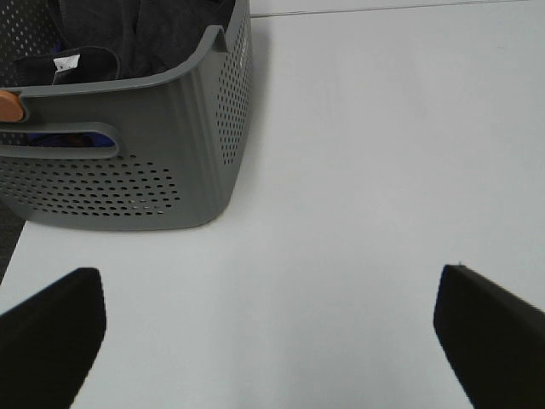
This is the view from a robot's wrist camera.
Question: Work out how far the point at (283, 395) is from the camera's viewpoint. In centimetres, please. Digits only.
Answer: 33.3

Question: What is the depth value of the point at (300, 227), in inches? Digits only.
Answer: 17.0

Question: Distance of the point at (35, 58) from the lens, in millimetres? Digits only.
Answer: 406

